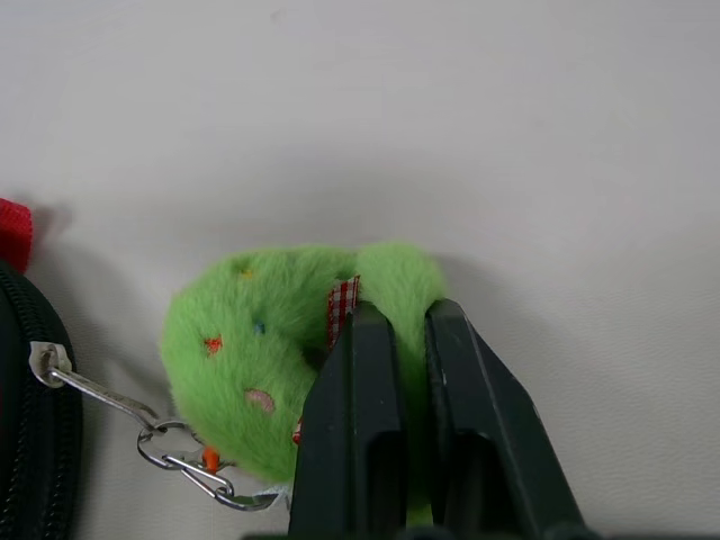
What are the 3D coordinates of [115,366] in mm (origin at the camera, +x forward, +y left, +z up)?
(114, 62, -25)

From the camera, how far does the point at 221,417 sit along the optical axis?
8.1 cm

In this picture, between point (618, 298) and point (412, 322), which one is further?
point (618, 298)

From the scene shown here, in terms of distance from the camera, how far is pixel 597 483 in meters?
0.092

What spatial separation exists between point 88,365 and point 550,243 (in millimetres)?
127

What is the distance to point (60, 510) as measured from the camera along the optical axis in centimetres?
9.4

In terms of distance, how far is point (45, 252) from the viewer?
135 mm

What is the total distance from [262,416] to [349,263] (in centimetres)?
3.6

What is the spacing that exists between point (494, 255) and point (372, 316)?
0.168 ft

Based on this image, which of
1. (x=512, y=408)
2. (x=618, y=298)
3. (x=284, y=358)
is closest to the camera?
(x=512, y=408)

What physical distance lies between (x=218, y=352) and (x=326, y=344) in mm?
22

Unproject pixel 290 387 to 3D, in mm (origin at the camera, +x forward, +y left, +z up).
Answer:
(83, 12, -22)

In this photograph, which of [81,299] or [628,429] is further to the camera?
[81,299]

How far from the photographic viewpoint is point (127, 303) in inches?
4.83

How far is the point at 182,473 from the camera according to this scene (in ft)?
0.316

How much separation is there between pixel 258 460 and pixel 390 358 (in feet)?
0.107

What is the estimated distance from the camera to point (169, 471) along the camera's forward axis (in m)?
0.100

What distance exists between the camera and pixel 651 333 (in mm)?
106

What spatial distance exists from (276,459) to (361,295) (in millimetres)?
35

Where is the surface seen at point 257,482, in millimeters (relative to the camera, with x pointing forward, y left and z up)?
(95, 21, -46)

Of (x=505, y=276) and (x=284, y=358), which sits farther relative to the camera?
(x=505, y=276)

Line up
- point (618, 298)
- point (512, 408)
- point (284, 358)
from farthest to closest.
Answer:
point (618, 298) → point (284, 358) → point (512, 408)

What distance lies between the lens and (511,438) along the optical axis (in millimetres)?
60
